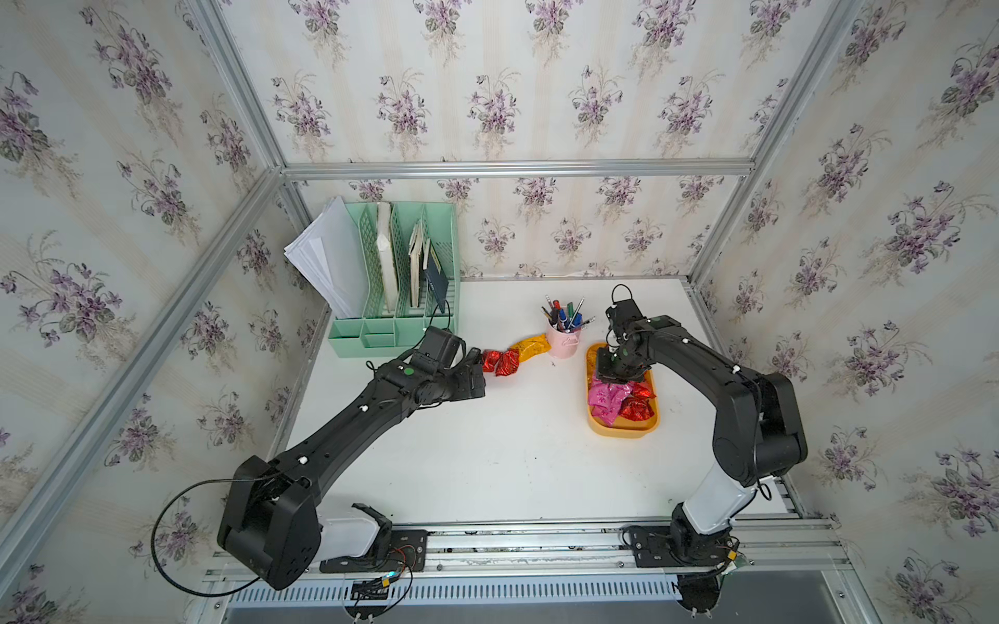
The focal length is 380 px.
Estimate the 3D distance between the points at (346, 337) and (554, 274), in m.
0.679
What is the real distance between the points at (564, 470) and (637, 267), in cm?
72.6
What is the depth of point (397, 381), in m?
0.577
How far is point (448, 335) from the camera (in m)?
0.646
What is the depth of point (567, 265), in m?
1.251
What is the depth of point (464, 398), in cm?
73.3
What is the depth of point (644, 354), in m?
0.680
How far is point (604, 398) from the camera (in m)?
0.882
